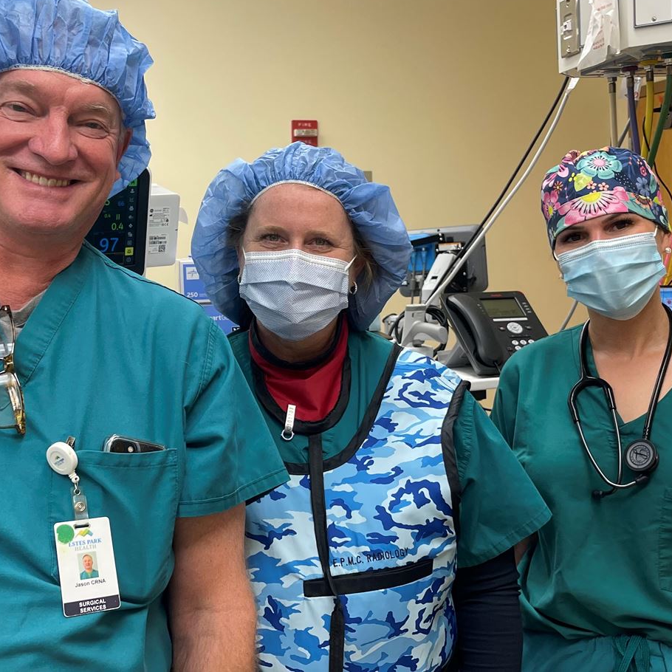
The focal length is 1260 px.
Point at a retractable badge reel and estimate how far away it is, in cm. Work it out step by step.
Position in the image: (83, 546)
Edges: (63, 441), (94, 611)
Apparent size = sqrt((94 - 63)**2 + (611 - 441)**2) = 173 px
Real size ~ 17.4 cm
Distance from the camera = focal length * real size / apparent size = 1260 * 17.4 / 173 = 126.7 cm
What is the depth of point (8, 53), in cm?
134.3
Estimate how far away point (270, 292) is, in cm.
153.4
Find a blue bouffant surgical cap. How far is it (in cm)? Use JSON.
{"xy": [22, 46], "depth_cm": 134.3}
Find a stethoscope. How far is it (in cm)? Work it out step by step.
Position in the image: (636, 448)
Edges: (617, 490), (662, 303)
Apparent size = sqrt((662 - 617)**2 + (490 - 303)**2) = 192 px
Real size ~ 24.0 cm
Distance from the camera = focal length * real size / apparent size = 1260 * 24.0 / 192 = 157.5 cm
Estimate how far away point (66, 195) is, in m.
1.346
